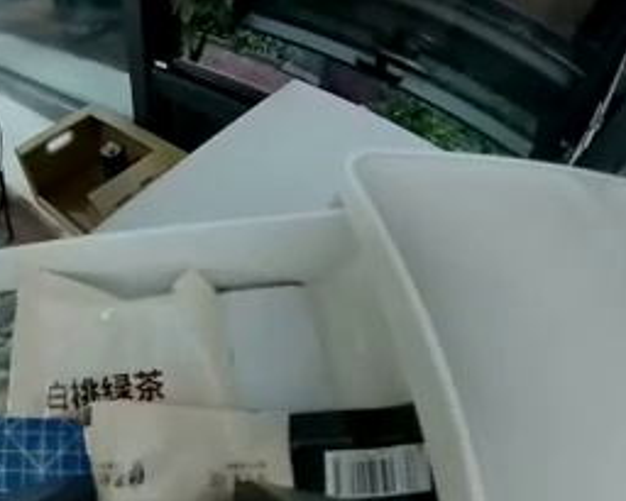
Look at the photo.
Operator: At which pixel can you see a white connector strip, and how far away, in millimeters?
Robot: I can't answer that: there isn't a white connector strip in the photo.
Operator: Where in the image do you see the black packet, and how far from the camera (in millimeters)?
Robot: (368, 468), 119 millimeters
